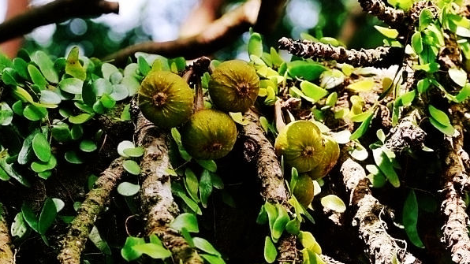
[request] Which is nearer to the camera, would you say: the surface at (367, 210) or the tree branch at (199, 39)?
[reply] the surface at (367, 210)
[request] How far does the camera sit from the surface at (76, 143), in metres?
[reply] about 0.807 metres
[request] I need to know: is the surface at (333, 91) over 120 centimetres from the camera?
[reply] no
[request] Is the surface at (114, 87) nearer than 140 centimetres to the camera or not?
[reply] yes
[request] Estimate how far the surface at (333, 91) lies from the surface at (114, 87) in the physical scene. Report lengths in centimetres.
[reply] about 21.5 centimetres
